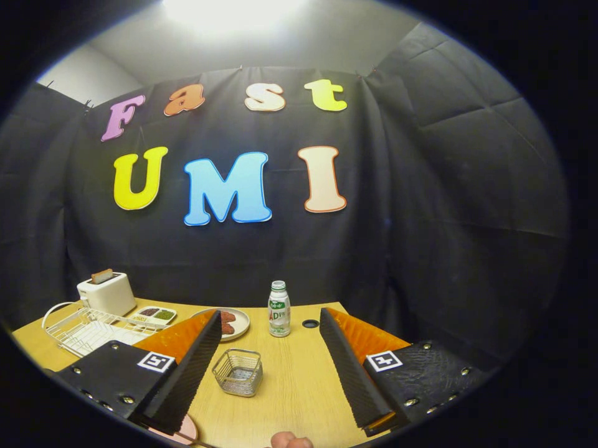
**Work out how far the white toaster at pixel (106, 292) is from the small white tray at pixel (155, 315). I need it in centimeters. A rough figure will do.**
20 cm

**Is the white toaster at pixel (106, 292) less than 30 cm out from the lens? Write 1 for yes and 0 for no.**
0

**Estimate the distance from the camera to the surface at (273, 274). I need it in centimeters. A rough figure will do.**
74 cm

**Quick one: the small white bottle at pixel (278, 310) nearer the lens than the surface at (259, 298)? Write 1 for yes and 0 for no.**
1

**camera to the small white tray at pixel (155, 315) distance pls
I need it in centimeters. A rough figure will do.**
50 cm

